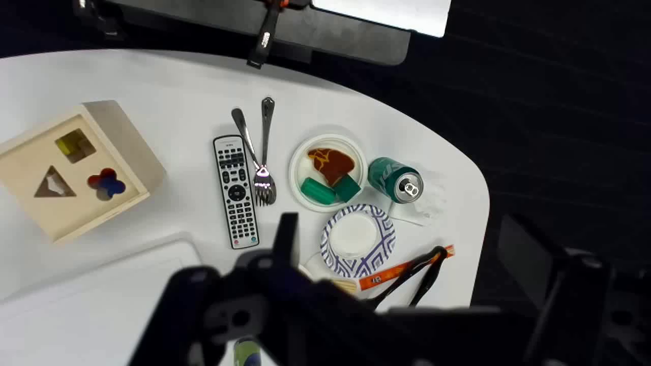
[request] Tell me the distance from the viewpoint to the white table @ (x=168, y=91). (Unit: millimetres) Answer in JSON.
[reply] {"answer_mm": 606}
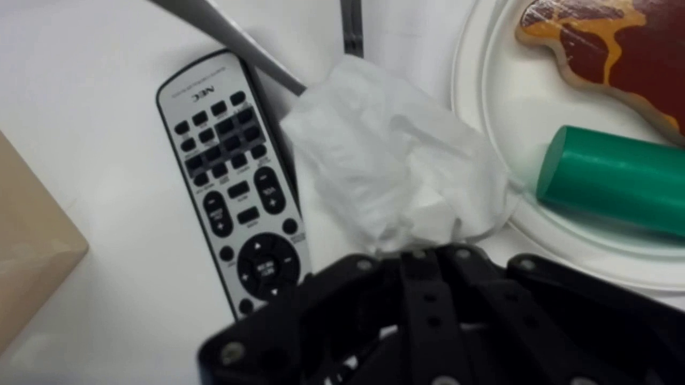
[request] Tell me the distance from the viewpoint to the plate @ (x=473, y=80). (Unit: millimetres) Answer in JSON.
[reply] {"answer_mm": 161}
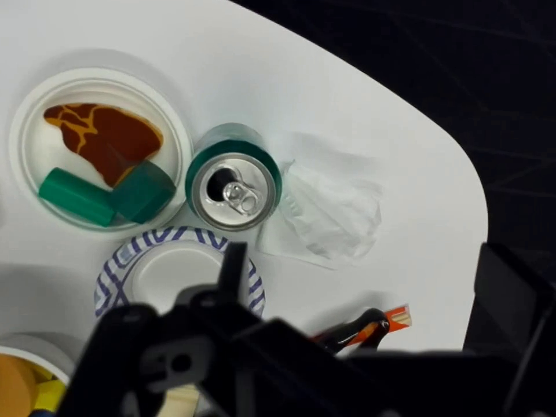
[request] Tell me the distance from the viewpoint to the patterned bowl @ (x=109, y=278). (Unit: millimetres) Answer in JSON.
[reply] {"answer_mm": 371}
